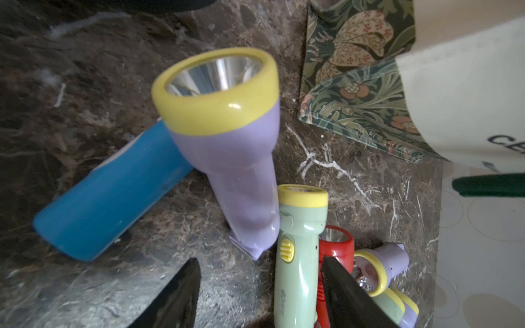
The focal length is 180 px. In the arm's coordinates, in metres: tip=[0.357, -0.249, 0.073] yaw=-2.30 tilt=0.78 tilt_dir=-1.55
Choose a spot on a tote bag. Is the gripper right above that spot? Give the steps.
Tote bag: at (460, 94)
Going straight down, the gripper lands at: (216, 235)
Gap right in the image ~ 0.119 m
Gap up in the image ~ 0.093 m
Image right, in the arm's axes = (cos(yaw), sin(yaw)) = (cos(-2.30), sin(-2.30)) = (-0.666, -0.746)
Image up, in the arm's axes = (-sin(yaw), cos(yaw)) = (0.746, -0.666)
Move = gap right * image right + gap up * image up = 0.119 * (-0.666, -0.746) + 0.093 * (0.746, -0.666) = (-0.010, -0.151) m
Target = tip + move = (0.357, -0.249) + (-0.010, -0.151) = (0.347, -0.400) m
Distance to move = sqrt((-0.010)**2 + (-0.151)**2) = 0.151 m
Lined up (within 0.02 m)? 0.151 >= 0.02, so no
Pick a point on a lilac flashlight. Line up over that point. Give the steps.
Lilac flashlight: at (227, 147)
Going straight down, the gripper lands at: (216, 235)
Gap right in the image ~ -0.030 m (measured parallel to the ground, though from here the point appears right of the landing spot)
Gap up in the image ~ 0.054 m
Image right, in the arm's axes = (cos(yaw), sin(yaw)) = (cos(-2.30), sin(-2.30)) = (-0.666, -0.746)
Image up, in the arm's axes = (-sin(yaw), cos(yaw)) = (0.746, -0.666)
Move = gap right * image right + gap up * image up = -0.030 * (-0.666, -0.746) + 0.054 * (0.746, -0.666) = (0.060, -0.014) m
Target = tip + move = (0.357, -0.249) + (0.060, -0.014) = (0.417, -0.263) m
Distance to move = sqrt(0.060**2 + (-0.014)**2) = 0.062 m
Lined up to begin with (within 0.02 m)? 0.062 >= 0.02, so no
